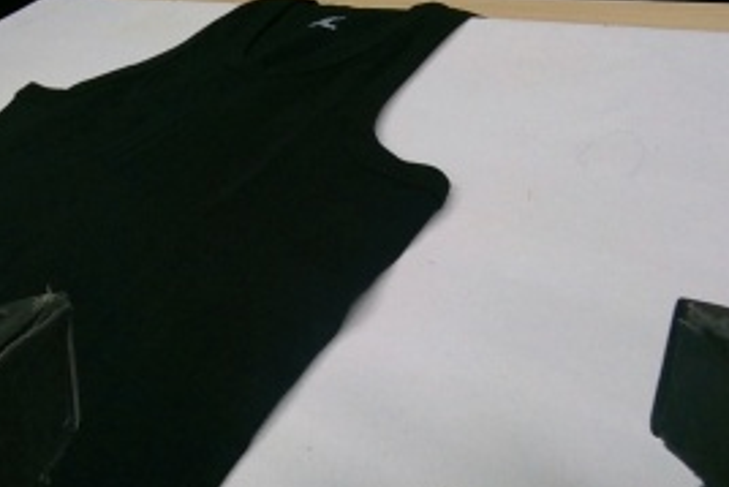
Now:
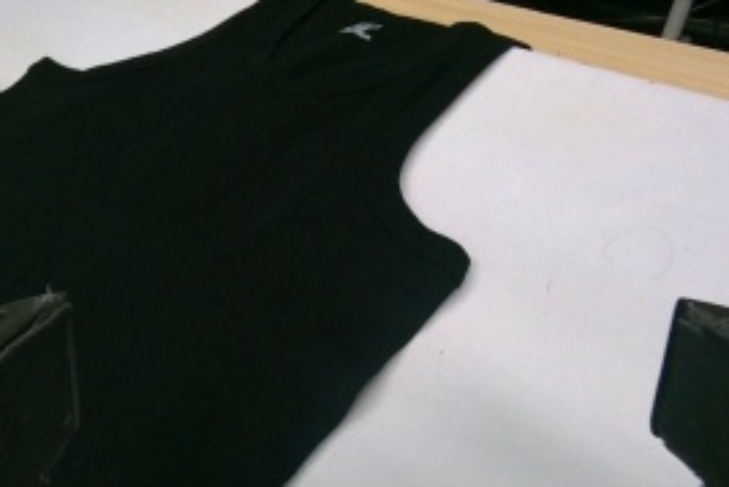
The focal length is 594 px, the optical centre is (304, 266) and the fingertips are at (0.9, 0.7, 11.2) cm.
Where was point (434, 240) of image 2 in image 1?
[413, 169]
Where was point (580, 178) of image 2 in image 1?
[548, 105]
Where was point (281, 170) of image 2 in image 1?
[261, 137]
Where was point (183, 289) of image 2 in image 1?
[173, 243]
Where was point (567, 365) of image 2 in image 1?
[555, 255]
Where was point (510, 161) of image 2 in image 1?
[479, 102]
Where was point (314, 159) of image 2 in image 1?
[291, 124]
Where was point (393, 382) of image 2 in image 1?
[386, 292]
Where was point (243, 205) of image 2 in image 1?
[226, 169]
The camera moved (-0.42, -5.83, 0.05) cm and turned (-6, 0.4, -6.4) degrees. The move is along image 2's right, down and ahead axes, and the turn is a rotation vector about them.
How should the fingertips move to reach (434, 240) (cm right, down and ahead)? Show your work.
In image 1: (413, 169)
Lens distortion: small
Without the rotation = (413, 169) rotated by (6, -0.4, 6.4) degrees = (425, 117)
Parallax in y = 117 - 240 = -123 px
Pixels from centre = 117 - 266 = -149 px
Depth = (focal length * move down - pixels from centre * move ahead) / parallax = (594 * (-5.83) - (-149) * 0.05) / (-123) = (-3463.02 - (-7.45)) / (-123) = -3455.57 / (-123) = 28.1 cm
Right of the camera = (x - centre x) * depth / focal length = (434 - 304) * 28.1 / 594 = 6.1 cm
Down from the camera = (y - centre y) * depth / focal length = (240 - 266) * 28.1 / 594 = -1.2 cm
Offset = (right, down, depth) - fingertips = (6.1, -1.2, 28.1) - (0.9, 0.7, 11.2) = (5.2, -1.9, 16.9) cm
Is that point where the fingertips would close? no
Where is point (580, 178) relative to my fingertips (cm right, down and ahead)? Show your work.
In image 1: (548, 105)
Lens distortion: small
Without the rotation = (548, 105) rotated by (6, -0.4, 6.4) degrees = (571, 66)
Parallax in y = 66 - 178 = -112 px
Pixels from centre = 66 - 266 = -200 px
Depth = (focal length * move down - pixels from centre * move ahead) / parallax = (594 * (-5.83) - (-200) * 0.05) / (-112) = (-3463.02 - (-10)) / (-112) = -3453.02 / (-112) = 30.8 cm
Right of the camera: about 14.5 cm
Down from the camera: about -4.6 cm
Offset = (right, down, depth) - fingertips = (14.5, -4.6, 30.8) - (0.9, 0.7, 11.2) = (13.6, -5.3, 19.6) cm
Is that point where the fingertips would close? no
